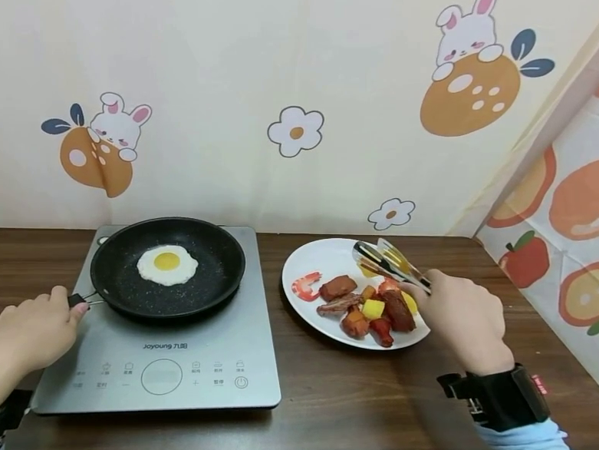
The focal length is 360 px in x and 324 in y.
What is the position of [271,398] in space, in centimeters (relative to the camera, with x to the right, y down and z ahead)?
(-3.2, 22.2, 39.8)

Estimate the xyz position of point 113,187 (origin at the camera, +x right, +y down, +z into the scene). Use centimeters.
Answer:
(-31.0, -7.2, 55.9)

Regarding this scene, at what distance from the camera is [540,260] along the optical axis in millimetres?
681

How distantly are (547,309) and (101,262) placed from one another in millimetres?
725

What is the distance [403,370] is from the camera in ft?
1.733

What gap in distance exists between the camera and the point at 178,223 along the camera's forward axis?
0.566 metres

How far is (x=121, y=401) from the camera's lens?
0.357 m

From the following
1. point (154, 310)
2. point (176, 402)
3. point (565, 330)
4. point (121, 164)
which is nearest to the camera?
point (176, 402)

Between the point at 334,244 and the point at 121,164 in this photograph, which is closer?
the point at 121,164

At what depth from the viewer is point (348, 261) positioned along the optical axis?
25.89 inches

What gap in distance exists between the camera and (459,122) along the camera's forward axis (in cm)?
60.7

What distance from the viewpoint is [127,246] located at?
51.8 cm

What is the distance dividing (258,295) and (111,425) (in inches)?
10.25

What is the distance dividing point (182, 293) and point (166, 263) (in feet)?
0.219

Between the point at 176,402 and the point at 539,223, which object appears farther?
the point at 539,223

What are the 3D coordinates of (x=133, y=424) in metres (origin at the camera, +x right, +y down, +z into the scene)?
(-0.196, 0.264, 0.382)

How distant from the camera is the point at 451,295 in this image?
1.468ft

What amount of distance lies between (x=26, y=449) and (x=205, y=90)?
21.06 inches

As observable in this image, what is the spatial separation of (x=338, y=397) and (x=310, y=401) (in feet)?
0.128

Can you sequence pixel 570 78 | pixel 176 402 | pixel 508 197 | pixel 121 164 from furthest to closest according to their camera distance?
pixel 508 197 > pixel 570 78 > pixel 121 164 > pixel 176 402

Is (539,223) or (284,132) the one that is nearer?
(284,132)

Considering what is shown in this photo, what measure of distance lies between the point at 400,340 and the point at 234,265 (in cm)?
26.6

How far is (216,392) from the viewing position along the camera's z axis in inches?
15.31
